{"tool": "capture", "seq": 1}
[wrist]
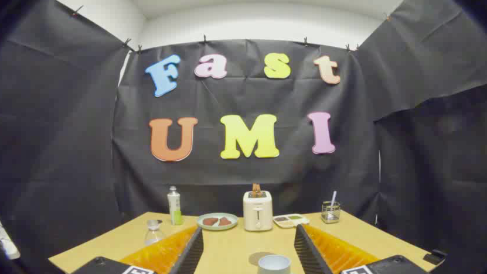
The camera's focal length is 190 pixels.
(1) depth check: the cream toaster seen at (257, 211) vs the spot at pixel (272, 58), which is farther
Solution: Looks like the spot at pixel (272, 58).
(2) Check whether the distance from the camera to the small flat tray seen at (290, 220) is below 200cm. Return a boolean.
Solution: true
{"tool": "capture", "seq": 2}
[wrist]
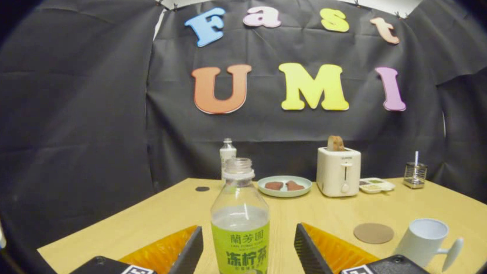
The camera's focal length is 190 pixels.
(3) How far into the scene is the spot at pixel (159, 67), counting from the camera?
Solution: Approximately 91cm.
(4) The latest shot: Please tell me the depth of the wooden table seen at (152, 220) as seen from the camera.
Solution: That's 38cm.
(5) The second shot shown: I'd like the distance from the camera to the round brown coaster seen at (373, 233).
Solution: 27cm from the camera.
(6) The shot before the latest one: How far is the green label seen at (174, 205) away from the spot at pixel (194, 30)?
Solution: About 150cm, straight-line.
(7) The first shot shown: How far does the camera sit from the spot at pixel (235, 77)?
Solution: It's 119cm away.
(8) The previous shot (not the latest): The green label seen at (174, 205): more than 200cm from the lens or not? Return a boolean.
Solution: false
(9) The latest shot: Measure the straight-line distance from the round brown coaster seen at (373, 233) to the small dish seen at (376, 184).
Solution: They're about 38cm apart.
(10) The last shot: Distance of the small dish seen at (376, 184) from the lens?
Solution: The depth is 56cm.
